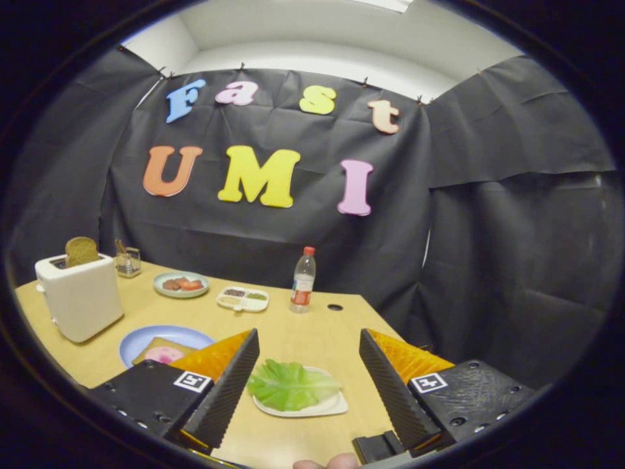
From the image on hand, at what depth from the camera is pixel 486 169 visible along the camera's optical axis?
59.4cm

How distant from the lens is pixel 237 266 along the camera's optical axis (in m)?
0.93

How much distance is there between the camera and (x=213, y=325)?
17.56 inches

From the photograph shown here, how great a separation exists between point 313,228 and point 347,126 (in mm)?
658

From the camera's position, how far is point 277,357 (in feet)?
1.21

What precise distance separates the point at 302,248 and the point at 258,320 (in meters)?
0.50

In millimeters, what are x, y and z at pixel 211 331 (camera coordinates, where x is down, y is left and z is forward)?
(269, 250, 416)

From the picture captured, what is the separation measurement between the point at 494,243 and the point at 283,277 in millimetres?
931

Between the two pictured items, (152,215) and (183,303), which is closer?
(183,303)

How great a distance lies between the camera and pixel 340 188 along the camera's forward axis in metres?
0.98

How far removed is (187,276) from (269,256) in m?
0.39

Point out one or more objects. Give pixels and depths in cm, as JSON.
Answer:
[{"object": "table", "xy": [312, 335], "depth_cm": 48.6}]

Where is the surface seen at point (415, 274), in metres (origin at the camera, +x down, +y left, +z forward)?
(0.239, -0.534, 0.985)

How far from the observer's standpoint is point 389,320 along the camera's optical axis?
100.5cm

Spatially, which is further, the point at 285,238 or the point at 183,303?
the point at 285,238

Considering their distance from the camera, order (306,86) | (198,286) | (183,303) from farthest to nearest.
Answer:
(306,86)
(198,286)
(183,303)

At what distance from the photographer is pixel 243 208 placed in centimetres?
92.8

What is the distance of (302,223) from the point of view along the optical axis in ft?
3.17
